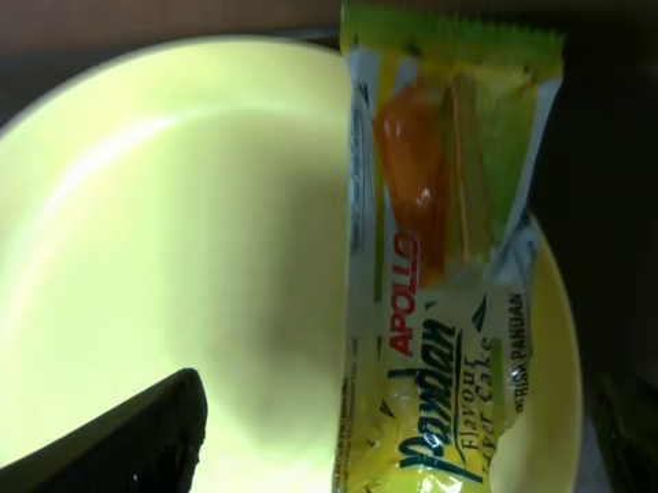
Q1. Along the approach direction, how far is the yellow plate at 163,247 past the fingertips in centimetres? Round it. Number only.
A1. 5

Q2. To get my fingers lined up with the yellow plate at 163,247, which way and how far do I move sideways in centimetres? Round it. Number only. Positive means right.
A2. -7

Q3. Side of the green-and-orange snack wrapper at 436,275 with respect to the end effector: left or right?
A3. right

Q4. In the direction the gripper is pointing, how far off is the green-and-orange snack wrapper at 436,275 in centimetres? Round it. Number only.
A4. 2

Q5. I'm the arm. In my wrist camera, how far is the green-and-orange snack wrapper at 436,275 above or below where I'm pointing in centimetres? Round it. Number only. Positive means up.
A5. 2

